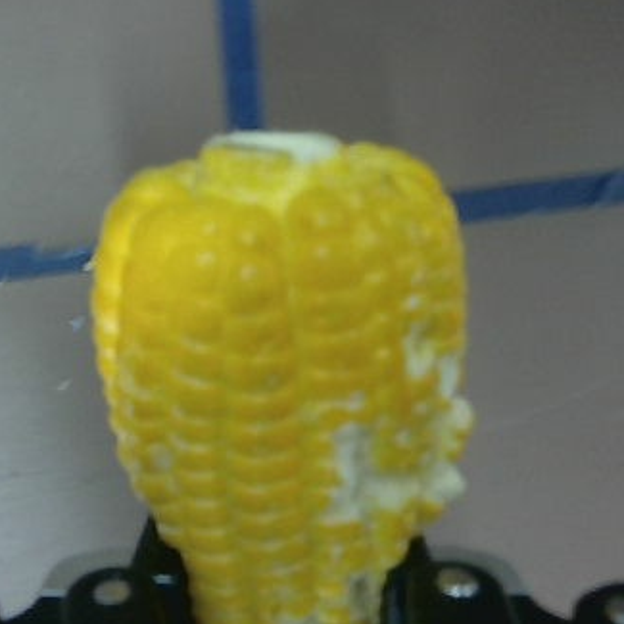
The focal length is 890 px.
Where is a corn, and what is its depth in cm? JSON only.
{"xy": [279, 275], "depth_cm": 11.0}
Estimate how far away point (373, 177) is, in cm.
11.7
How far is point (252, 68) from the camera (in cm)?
24.3
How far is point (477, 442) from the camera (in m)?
0.266
